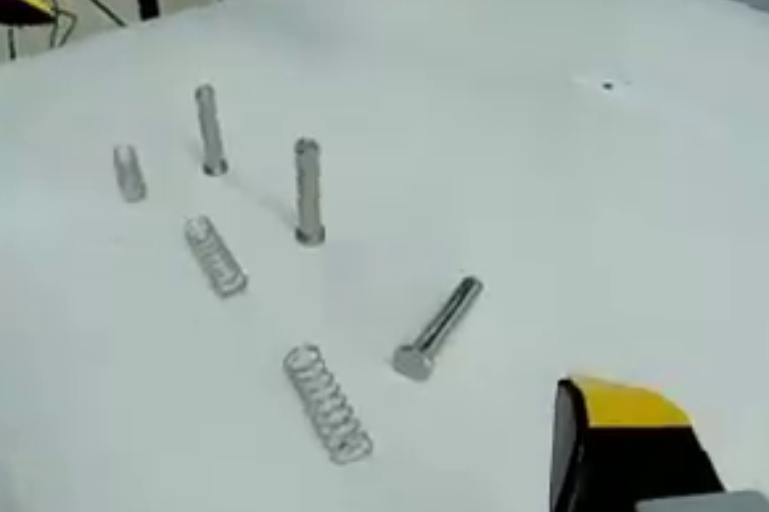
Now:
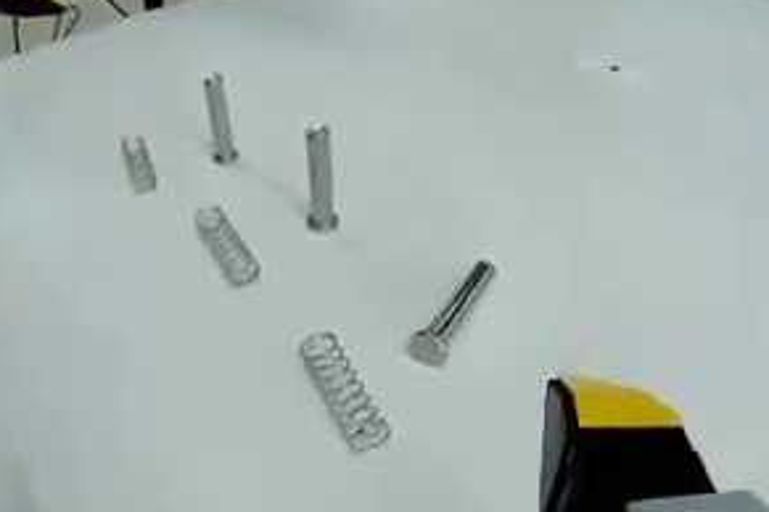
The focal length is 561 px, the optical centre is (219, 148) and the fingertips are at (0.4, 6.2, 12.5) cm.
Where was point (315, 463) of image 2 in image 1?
[299, 473]
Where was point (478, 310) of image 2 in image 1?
[464, 325]
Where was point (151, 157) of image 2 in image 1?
[142, 167]
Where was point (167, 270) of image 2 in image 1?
[155, 280]
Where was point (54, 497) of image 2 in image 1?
[40, 499]
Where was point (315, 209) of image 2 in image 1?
[304, 222]
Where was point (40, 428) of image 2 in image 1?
[27, 432]
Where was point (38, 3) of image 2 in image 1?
[29, 13]
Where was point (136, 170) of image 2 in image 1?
[126, 179]
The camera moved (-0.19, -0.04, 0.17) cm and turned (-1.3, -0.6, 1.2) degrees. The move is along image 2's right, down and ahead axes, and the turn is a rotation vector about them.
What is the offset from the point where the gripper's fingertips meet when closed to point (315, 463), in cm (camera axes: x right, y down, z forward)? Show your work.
Same point in image 1: (299, 473)
Lens distortion: too large to triangulate
Depth by eye: about 17.3 cm
Right of the camera: about 3.4 cm
Down from the camera: about 11.1 cm
From the fingertips = (right, down, depth) - fingertips = (3.4, 11.1, 17.3) - (0.4, 6.2, 12.5) = (3.0, 4.9, 4.8) cm
Between the fingers? no
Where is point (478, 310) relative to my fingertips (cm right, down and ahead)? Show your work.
Same point in image 1: (464, 325)
Lens distortion: too large to triangulate
Depth by eye: about 21.9 cm
Right of the camera: about 11.3 cm
Down from the camera: about 7.1 cm
From the fingertips = (right, down, depth) - fingertips = (11.3, 7.1, 21.9) - (0.4, 6.2, 12.5) = (10.9, 0.9, 9.4) cm
Between the fingers? no
